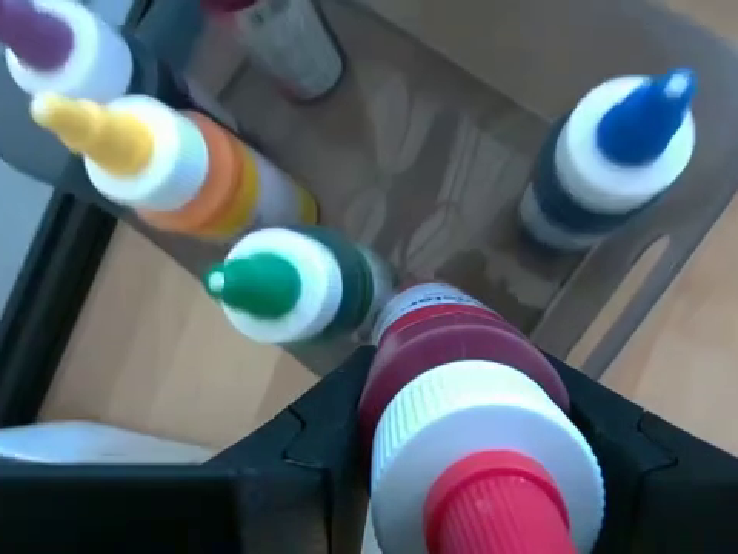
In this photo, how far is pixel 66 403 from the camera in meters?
0.238

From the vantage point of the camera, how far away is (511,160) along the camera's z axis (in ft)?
0.675

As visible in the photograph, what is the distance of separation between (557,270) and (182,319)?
0.543 feet

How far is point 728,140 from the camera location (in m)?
0.189

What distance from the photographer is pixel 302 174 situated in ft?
0.734

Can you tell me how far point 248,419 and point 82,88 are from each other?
0.143m

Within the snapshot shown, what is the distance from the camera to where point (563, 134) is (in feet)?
0.369

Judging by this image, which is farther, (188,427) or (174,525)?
(188,427)

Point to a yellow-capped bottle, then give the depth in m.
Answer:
(134, 142), 0.122 m

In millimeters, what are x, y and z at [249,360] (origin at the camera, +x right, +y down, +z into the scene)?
(-52, 37, 223)

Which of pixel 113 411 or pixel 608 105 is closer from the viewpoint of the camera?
pixel 608 105

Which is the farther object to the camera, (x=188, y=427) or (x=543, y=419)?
(x=188, y=427)

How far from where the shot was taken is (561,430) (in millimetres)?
57

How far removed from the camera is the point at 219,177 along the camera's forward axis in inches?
5.58

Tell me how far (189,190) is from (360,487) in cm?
9.2

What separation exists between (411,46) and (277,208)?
0.101m

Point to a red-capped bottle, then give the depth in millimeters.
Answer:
(471, 431), 56 millimeters

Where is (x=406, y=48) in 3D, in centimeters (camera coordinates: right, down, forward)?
(1.7, -10.0, 21.8)

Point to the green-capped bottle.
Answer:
[283, 288]

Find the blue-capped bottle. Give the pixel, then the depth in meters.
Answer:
(615, 146), 0.101 meters

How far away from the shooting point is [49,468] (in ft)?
0.126
